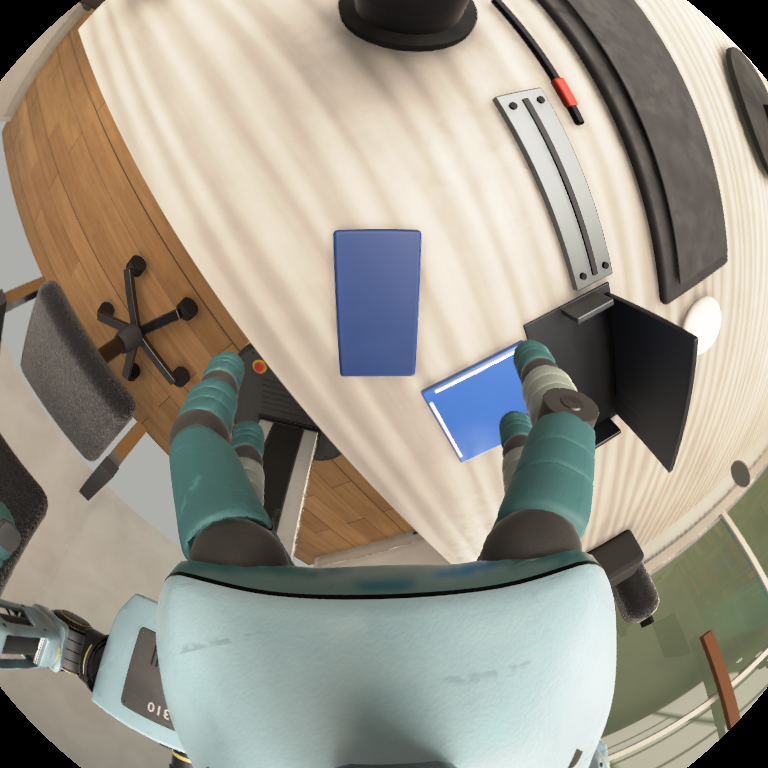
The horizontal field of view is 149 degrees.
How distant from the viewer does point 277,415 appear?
3.168 feet

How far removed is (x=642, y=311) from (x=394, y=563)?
185.0 centimetres

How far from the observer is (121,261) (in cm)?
85.2

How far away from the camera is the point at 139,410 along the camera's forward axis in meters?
1.24

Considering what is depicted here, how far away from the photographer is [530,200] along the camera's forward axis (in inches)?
8.88

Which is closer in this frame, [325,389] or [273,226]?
[273,226]

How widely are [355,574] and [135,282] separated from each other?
4.814 ft

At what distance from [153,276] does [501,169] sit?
4.282ft

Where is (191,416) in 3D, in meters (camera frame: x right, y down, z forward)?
(-0.054, 0.009, 0.070)

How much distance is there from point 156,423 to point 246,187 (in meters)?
1.60

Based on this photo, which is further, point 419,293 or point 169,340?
point 169,340

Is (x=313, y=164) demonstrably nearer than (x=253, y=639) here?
No

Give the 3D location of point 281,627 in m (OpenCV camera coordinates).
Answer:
(-0.012, 0.028, 0.024)

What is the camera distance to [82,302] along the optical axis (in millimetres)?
907

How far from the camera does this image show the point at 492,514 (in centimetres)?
46.2

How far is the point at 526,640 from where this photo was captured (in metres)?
0.02

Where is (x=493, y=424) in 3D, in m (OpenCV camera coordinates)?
(0.136, 0.050, 0.346)

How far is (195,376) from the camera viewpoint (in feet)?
3.78

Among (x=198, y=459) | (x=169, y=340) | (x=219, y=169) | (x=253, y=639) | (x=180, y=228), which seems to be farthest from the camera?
(x=169, y=340)

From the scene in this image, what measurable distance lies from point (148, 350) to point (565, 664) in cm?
139.2

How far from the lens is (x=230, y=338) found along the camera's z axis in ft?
3.52

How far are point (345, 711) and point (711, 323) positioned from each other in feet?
1.92

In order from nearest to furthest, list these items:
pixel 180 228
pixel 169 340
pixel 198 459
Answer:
pixel 198 459, pixel 180 228, pixel 169 340
